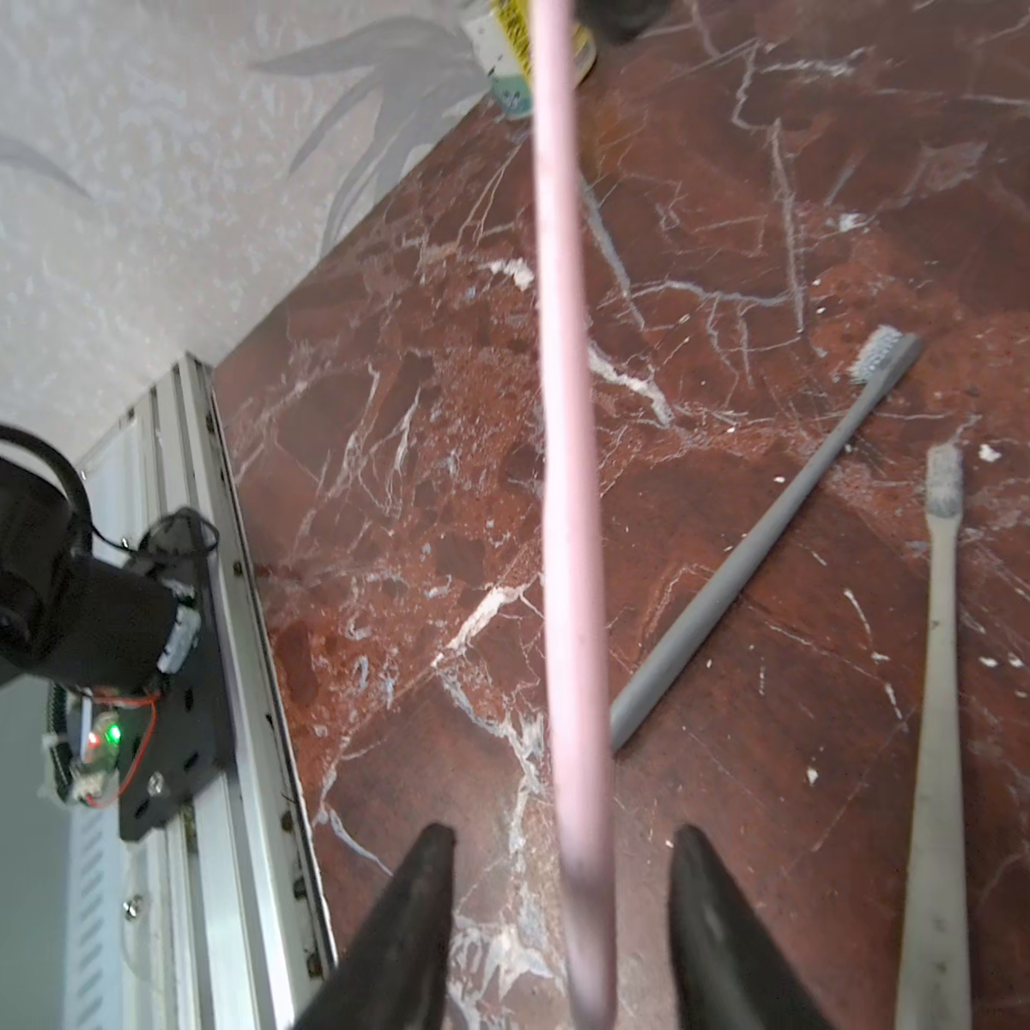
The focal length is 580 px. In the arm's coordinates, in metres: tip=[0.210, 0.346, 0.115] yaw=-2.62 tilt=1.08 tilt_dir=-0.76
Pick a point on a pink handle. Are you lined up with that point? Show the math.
Pink handle: at (584, 705)
Spot straight below the gripper: (721, 873)
Error right in the picture: about 0.018 m (as if seen from straight overhead; perspective puts the point's pixel left of the landing spot)
Error up in the picture: about 0.013 m
Picture right, in the arm's axes = (cos(yaw), sin(yaw)) = (cos(-2.62), sin(-2.62)) = (-0.867, -0.498)
Picture up, in the arm's axes = (-sin(yaw), cos(yaw)) = (0.498, -0.867)
Move = error right * picture right + error up * picture up = 0.018 * (-0.867, -0.498) + 0.013 * (0.498, -0.867) = (-0.009, -0.020) m
New position = tip + move = (0.210, 0.346) + (-0.009, -0.020) = (0.201, 0.326) m
Distance to move = sqrt((-0.009)^2 + (-0.020)^2) = 0.022 m
Lined up (within 0.02 m)? 0.022 >= 0.02, so no
